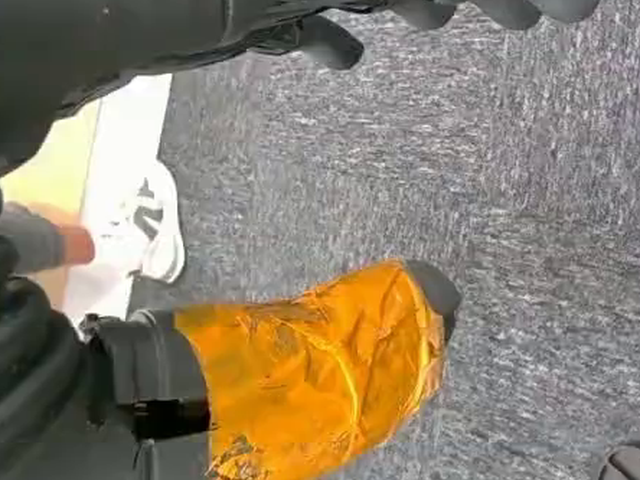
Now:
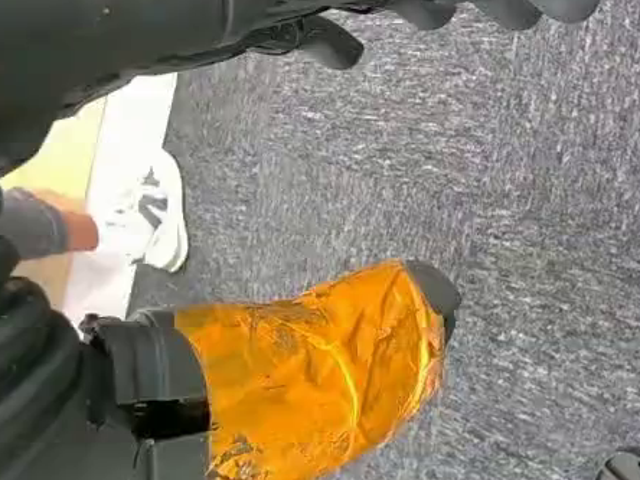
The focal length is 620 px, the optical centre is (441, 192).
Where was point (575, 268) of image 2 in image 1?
[573, 265]
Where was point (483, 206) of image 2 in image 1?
[479, 206]
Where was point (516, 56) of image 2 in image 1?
[508, 56]
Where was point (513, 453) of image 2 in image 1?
[517, 451]
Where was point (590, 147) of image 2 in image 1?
[584, 144]
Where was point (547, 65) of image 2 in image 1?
[539, 63]
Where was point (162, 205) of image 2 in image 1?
[157, 216]
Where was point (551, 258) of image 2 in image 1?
[548, 255]
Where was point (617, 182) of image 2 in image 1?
[612, 177]
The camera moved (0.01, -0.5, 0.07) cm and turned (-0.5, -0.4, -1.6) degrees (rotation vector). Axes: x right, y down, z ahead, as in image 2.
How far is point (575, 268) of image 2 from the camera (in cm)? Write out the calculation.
Same point in image 1: (573, 265)
Lens distortion: small
Corrected for the turn = (573, 265) rotated by (0.5, 0.4, 1.6) degrees = (575, 263)
Disparity in y = 263 - 268 = -5 px, too small to triangulate
Estimated depth ~ 52.6 cm
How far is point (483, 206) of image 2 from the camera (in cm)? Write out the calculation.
Same point in image 1: (479, 206)
Lens distortion: small
Corrected for the turn = (479, 206) rotated by (0.5, 0.4, 1.6) degrees = (483, 202)
Disparity in y = 202 - 206 = -4 px, too small to triangulate
Estimated depth ~ 59.0 cm
